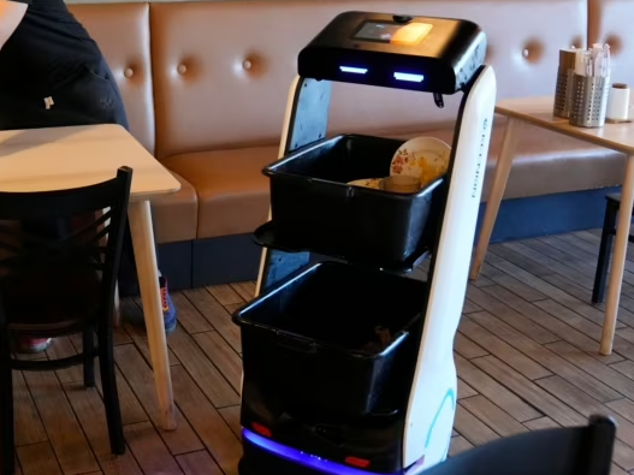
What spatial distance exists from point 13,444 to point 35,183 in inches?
27.2

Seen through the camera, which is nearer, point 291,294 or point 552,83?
point 291,294

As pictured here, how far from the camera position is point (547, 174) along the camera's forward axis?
3.87m

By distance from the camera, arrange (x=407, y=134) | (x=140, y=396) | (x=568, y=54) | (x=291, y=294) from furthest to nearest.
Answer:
(x=407, y=134), (x=568, y=54), (x=140, y=396), (x=291, y=294)

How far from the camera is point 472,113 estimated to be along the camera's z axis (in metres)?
1.99

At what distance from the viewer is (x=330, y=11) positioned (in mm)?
3893

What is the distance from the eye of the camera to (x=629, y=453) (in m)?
2.69

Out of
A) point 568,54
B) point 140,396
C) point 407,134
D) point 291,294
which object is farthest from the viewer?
point 407,134

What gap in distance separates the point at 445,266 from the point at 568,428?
89 cm

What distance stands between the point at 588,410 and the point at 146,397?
1.31 meters

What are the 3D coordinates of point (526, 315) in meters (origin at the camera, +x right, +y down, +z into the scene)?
(0.75, 0.28, 3.50)

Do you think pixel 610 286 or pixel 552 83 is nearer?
pixel 610 286

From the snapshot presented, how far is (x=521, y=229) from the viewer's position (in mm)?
4217

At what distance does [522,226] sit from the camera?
4.21 metres

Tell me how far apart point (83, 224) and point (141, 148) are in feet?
0.97

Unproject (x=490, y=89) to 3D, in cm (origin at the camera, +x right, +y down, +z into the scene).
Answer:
(37, -32, 206)

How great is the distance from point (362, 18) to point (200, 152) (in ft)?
5.48

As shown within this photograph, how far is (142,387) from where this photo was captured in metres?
2.85

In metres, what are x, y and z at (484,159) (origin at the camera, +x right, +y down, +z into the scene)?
(0.36, -0.17, 2.10)

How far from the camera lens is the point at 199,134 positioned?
3.72 m

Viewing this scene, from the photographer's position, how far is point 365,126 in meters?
4.01

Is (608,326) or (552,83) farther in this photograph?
(552,83)

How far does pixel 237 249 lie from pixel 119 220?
1345mm
